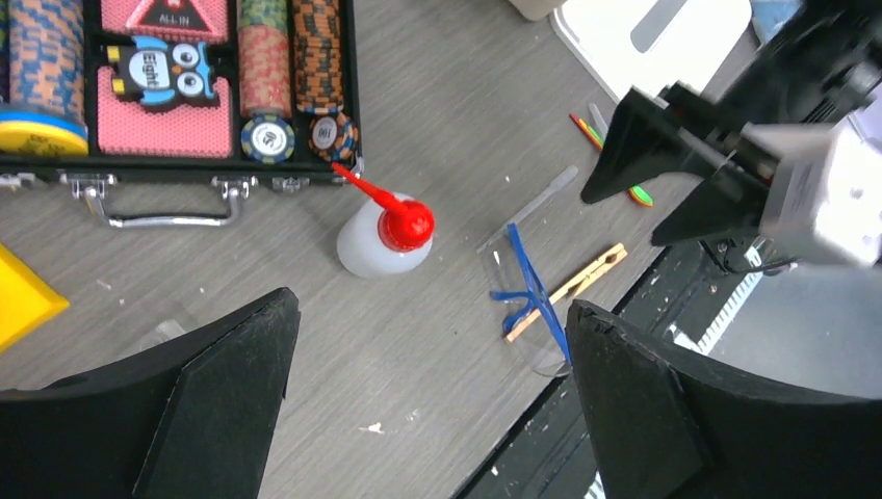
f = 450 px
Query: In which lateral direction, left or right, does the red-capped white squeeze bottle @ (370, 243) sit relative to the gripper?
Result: left
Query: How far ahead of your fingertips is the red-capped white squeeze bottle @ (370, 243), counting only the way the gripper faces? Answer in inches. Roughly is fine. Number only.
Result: 5
